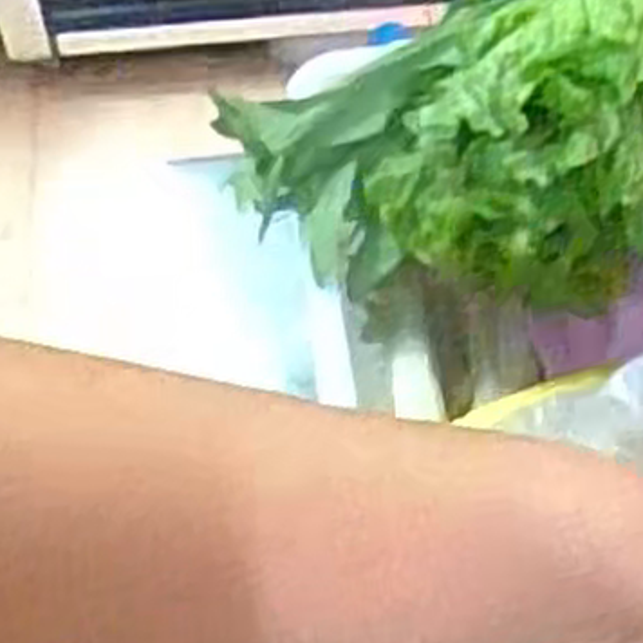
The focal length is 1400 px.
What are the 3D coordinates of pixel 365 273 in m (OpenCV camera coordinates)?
(0.023, -0.024, 0.729)

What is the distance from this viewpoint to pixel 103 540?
1.039 ft

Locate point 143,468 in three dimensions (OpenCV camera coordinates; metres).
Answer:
(-0.039, 0.033, 0.315)

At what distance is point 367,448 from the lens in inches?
12.67

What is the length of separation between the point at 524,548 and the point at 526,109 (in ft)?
1.040

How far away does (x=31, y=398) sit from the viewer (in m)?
0.320

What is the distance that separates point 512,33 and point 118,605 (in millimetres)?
409

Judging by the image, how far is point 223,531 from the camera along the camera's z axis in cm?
31.6

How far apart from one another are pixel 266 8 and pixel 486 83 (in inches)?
54.92

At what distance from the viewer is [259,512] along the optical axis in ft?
1.035

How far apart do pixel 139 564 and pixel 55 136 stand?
1799 mm

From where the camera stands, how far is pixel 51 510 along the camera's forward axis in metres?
0.313

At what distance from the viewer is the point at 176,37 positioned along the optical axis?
1981 millimetres

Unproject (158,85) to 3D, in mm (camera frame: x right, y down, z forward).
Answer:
(-228, -330, 2031)

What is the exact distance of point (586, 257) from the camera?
611 mm

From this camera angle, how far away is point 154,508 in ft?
1.032

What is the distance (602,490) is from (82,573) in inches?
4.73
